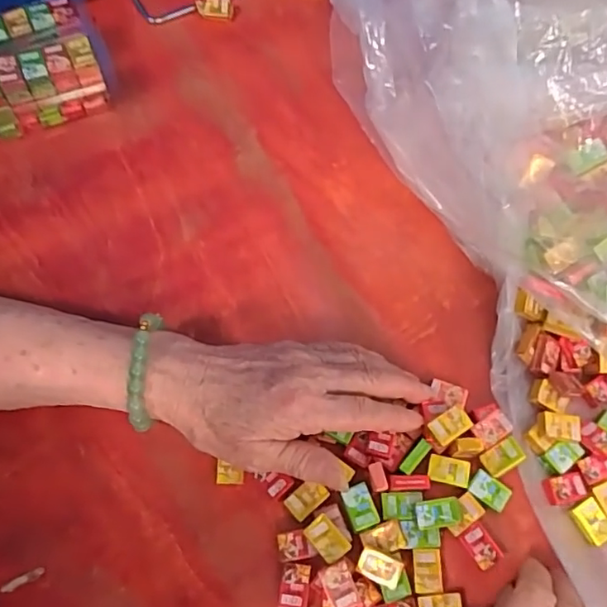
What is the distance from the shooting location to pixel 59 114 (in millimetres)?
456

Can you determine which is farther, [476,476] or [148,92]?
[148,92]

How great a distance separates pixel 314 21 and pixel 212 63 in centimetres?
10.4

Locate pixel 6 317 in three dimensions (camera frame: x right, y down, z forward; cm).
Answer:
(-17.2, 0.9, 33.6)

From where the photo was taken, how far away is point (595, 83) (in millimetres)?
350

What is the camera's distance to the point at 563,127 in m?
0.365

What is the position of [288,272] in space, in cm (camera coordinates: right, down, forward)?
(-1.0, -2.1, 41.2)

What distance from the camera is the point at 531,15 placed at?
1.170ft

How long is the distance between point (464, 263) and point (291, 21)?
0.278 meters

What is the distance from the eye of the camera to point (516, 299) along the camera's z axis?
36.6 centimetres

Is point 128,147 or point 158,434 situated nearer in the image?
point 158,434

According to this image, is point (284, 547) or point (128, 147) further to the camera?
point (128, 147)

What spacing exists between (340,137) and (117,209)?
0.181 m

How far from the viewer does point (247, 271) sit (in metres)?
0.410

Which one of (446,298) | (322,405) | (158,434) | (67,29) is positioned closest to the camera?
(322,405)

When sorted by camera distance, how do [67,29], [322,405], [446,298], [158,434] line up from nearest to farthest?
[322,405]
[158,434]
[446,298]
[67,29]

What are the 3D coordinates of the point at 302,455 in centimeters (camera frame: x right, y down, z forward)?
(0.0, 8.8, 31.8)

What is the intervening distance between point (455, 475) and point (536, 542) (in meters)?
0.063

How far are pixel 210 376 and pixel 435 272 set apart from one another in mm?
185

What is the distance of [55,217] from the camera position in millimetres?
425

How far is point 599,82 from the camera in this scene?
0.349 meters

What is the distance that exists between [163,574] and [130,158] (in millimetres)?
302

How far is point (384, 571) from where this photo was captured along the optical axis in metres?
0.313
